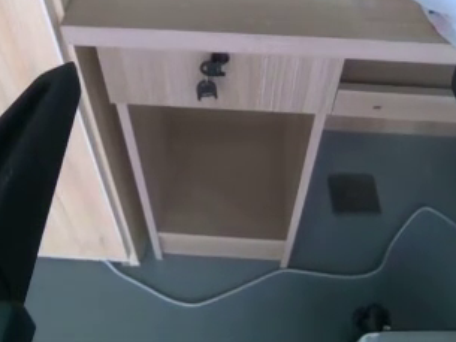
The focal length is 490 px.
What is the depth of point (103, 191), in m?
0.739
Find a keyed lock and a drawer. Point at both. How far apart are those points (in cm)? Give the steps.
Keyed lock: at (207, 90), depth ≈ 55.6 cm
Drawer: at (269, 82), depth ≈ 56.8 cm
Gap in the image plane ≈ 7.3 cm
Depth gap = 56.8 - 55.6 = 1.2 cm
Total distance = √(gap in the image plane² + depth gap²) = √(7.3² + 1.2²) = 7.4 cm
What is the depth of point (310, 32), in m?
0.506
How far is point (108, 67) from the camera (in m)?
0.563
